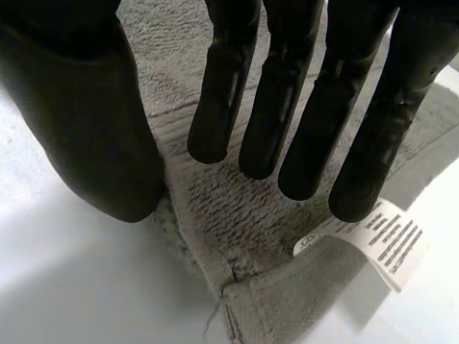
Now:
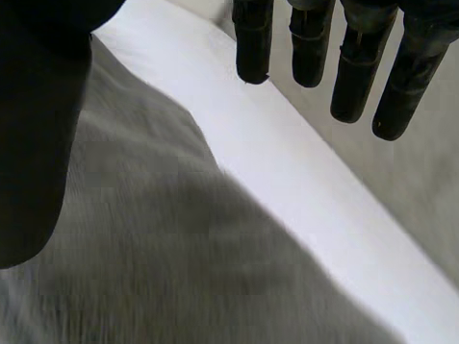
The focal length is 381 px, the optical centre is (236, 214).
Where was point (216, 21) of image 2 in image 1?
out of view
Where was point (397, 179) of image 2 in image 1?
out of view
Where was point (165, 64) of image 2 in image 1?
out of view
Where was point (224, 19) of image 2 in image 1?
out of view
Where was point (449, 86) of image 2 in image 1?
out of view
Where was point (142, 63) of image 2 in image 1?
out of view
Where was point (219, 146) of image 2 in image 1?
out of view
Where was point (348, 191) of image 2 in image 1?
out of view
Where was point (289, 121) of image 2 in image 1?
out of view
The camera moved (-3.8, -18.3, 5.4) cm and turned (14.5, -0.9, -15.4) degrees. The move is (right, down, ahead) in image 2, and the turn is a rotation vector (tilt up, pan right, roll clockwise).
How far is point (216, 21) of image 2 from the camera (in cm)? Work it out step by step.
Match in image 1: out of view, so can't triangulate
Depth ≈ 87.1 cm
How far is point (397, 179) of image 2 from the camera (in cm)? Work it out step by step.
Match in image 1: out of view, so can't triangulate
Depth ≈ 62.7 cm
